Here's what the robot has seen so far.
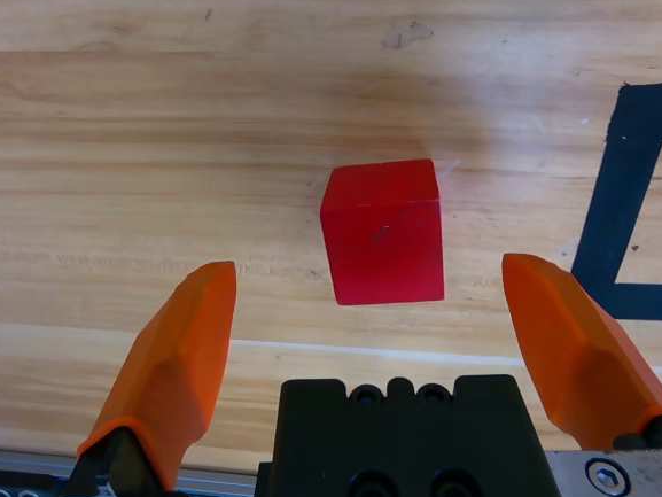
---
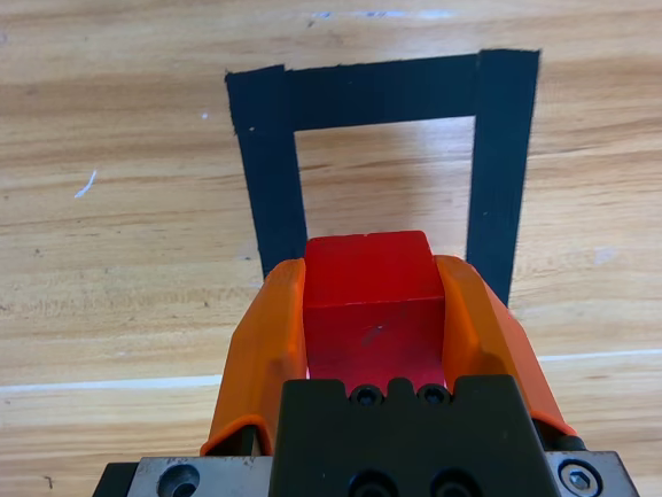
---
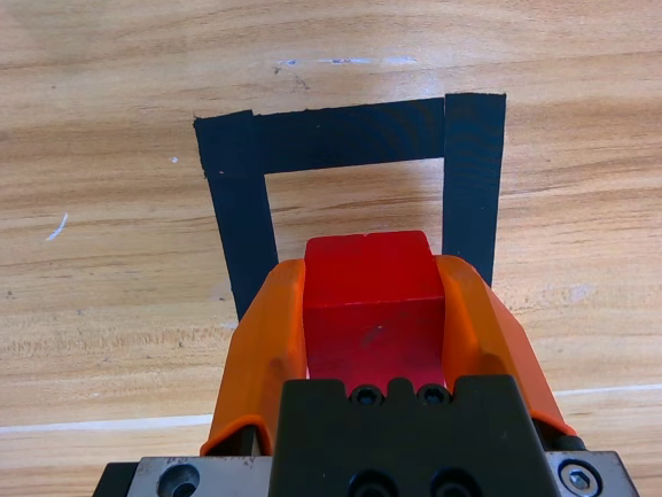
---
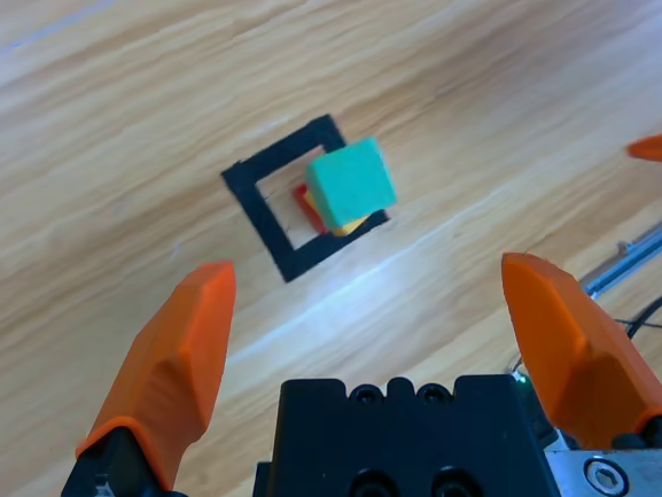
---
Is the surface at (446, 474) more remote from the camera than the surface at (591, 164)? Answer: no
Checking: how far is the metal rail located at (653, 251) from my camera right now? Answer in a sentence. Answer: The depth is 16.1 inches.
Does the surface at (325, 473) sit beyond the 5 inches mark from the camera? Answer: no
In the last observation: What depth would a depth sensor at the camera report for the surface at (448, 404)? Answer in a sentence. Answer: I'd estimate 3.0 inches.
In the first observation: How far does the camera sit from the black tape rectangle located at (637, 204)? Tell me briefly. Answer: 6.9 inches from the camera.
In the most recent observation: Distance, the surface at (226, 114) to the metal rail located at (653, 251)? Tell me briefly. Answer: Around 15.8 inches, point to point.
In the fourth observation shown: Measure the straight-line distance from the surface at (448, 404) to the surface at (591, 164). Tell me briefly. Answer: About 16.6 inches.
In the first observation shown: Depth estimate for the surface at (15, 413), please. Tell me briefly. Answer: Looks like 11.6 inches.
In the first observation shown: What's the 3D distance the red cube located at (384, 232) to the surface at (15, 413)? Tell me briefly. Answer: Approximately 11.3 inches.
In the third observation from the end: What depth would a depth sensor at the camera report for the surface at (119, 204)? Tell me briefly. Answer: Looks like 6.7 inches.
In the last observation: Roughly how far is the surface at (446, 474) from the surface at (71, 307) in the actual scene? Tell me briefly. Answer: Just about 13.8 inches.
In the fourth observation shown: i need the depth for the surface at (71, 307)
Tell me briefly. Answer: Around 13.5 inches.
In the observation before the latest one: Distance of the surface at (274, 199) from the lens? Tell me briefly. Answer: About 6.4 inches from the camera.
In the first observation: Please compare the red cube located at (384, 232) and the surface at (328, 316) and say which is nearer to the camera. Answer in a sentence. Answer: I'd say the red cube located at (384, 232).
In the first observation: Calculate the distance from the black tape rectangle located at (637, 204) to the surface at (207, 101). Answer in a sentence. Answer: It's about 6.9 inches.
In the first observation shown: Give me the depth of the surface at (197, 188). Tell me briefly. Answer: Maybe 7.8 inches.
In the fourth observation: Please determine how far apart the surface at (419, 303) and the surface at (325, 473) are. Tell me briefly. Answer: Straight line: 13.1 inches.
